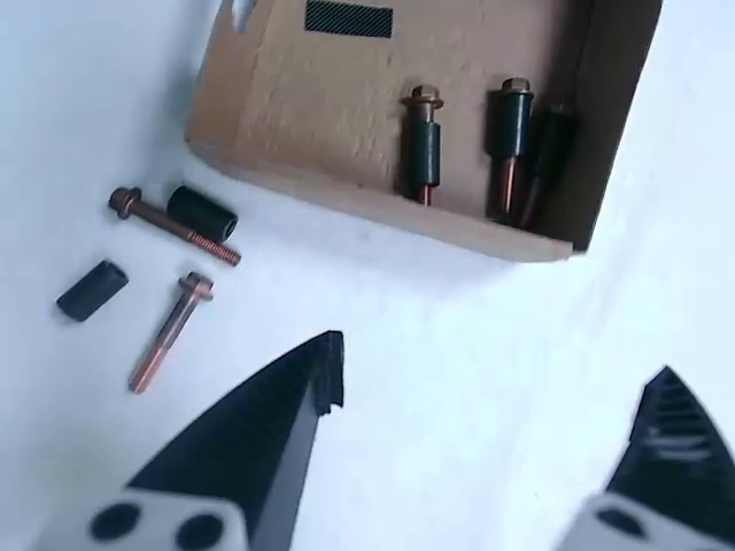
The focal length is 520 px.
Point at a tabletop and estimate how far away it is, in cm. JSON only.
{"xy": [459, 300], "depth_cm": 30.0}
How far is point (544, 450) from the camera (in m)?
0.30
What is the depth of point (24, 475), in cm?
28.2
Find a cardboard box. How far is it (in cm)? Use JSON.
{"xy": [345, 201], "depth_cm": 26.4}
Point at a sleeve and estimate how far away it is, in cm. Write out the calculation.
Position in the image: (203, 214)
Edge pixels: (170, 196), (232, 230)
Apparent size = sqrt((232 - 170)**2 + (230 - 196)**2) = 71 px
Physical size ~ 3.6 cm
Distance from the camera = focal length * physical size / apparent size = 520 * 3.6 / 71 = 26.4 cm
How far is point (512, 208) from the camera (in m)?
0.29
